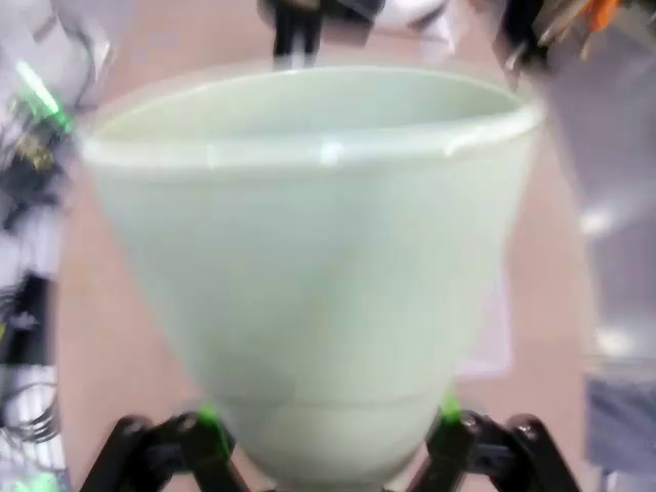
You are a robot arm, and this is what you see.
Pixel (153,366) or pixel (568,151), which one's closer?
pixel (153,366)
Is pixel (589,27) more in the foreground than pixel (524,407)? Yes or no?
no
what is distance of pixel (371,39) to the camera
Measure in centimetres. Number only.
44.2
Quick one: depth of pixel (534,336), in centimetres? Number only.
36.7
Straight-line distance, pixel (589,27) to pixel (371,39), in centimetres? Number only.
265.0
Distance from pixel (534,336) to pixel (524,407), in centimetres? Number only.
8.0
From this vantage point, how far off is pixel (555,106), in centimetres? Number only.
160.8
